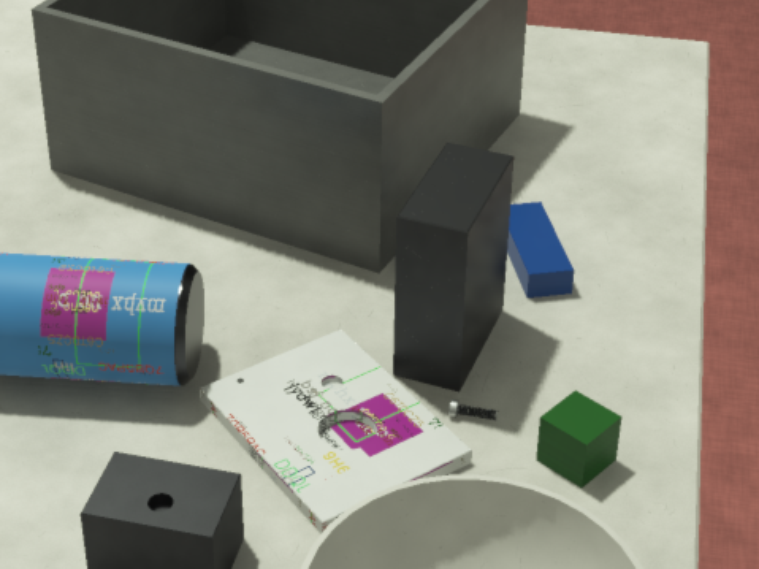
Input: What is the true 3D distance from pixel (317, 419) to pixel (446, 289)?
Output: 9.6 centimeters
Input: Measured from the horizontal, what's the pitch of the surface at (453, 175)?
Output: 0 degrees
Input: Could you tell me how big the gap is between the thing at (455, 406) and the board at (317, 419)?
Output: 1.0 centimeters
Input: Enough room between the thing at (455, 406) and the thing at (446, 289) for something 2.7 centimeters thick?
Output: No
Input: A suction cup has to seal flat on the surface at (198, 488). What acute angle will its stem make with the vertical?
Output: 0 degrees
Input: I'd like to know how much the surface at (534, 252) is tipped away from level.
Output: 0 degrees
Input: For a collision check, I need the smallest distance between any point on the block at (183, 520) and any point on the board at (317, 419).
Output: 3.2 centimeters
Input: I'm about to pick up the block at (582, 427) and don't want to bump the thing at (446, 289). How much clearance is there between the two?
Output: 6.3 centimeters
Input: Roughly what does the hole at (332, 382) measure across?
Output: 1.2 centimeters
